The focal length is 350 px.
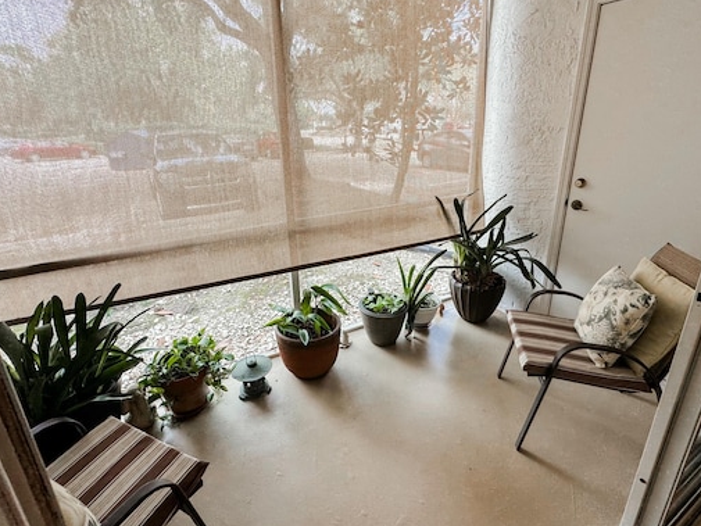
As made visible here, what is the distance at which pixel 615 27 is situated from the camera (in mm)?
1659

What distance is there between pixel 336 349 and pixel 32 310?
1.36 m

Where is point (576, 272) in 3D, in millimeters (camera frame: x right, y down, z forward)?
(1364, 50, 2125)

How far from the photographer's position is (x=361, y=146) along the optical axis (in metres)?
1.86

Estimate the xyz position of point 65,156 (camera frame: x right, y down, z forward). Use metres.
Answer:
(-1.07, -0.41, 1.30)

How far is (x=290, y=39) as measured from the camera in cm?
153

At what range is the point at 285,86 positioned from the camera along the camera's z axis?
5.18 ft

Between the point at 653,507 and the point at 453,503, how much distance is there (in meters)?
0.65

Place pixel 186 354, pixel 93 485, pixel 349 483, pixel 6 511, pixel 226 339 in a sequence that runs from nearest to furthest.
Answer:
pixel 6 511 < pixel 93 485 < pixel 349 483 < pixel 186 354 < pixel 226 339

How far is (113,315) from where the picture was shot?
1.84 m

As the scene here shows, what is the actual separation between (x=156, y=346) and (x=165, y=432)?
0.47 metres

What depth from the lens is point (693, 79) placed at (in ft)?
4.85

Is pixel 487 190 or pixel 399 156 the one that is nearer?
pixel 399 156

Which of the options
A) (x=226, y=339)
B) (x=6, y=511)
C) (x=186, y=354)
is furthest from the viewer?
(x=226, y=339)

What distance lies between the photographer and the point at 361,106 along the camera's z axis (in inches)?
70.4

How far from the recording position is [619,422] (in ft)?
5.62

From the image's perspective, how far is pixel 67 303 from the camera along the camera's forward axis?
149cm

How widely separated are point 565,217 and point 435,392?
1291 millimetres

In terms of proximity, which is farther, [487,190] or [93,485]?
[487,190]

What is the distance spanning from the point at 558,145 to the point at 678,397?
162 cm

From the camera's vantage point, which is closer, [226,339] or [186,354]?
[186,354]

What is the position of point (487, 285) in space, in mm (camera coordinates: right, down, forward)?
(912, 138, 2345)

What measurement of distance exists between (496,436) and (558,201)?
54.0 inches
